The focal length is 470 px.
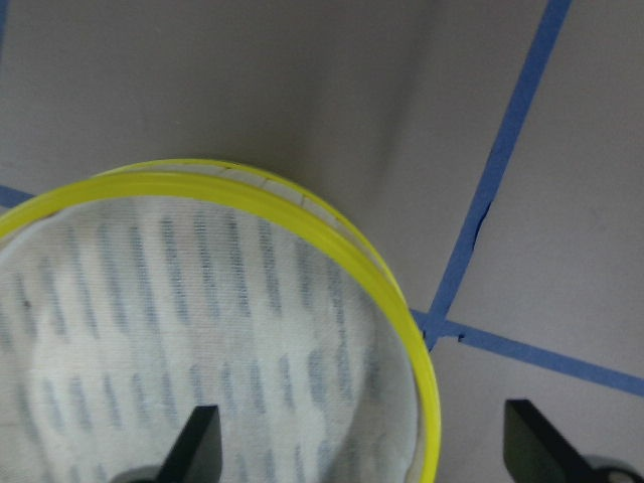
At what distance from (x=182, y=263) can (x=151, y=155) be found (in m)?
0.052

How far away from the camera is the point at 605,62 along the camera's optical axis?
0.205 metres

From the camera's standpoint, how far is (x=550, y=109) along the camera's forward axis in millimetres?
210

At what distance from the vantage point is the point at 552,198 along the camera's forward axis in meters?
0.220

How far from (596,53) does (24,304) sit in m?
0.280

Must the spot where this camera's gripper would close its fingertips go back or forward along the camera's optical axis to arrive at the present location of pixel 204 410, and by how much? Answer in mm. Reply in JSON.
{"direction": "back", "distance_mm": 21}

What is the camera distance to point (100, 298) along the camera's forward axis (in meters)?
0.212

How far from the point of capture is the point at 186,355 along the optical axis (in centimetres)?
22.2

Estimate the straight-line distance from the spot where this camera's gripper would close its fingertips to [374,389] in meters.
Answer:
0.069

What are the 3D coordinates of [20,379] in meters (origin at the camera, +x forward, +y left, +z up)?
(0.223, 0.148, -0.068)

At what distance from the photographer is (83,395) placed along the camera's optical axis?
0.742ft

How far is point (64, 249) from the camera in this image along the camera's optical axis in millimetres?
202

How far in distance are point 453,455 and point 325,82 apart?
0.678 feet

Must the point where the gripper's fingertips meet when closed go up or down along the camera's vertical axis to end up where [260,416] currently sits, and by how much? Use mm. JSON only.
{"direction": "down", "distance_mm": 28}

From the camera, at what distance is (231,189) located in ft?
0.586

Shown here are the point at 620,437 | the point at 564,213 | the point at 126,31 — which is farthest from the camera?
the point at 620,437

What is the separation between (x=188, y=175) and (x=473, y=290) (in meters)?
0.145

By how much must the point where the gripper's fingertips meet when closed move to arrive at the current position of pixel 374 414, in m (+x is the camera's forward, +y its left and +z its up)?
(0.071, -0.012, -0.027)

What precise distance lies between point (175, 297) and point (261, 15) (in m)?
0.130

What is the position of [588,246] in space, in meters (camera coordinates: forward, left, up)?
(0.226, -0.127, -0.004)

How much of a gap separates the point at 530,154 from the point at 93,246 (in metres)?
0.201

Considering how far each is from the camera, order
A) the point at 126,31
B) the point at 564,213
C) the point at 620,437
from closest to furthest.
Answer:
the point at 126,31 → the point at 564,213 → the point at 620,437

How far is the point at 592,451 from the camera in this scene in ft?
0.837

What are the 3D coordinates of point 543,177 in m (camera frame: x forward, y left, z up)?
(0.218, -0.101, 0.028)

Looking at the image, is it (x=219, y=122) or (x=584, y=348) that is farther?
(x=584, y=348)

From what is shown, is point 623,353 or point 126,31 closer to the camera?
point 126,31

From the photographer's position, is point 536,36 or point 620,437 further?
point 620,437
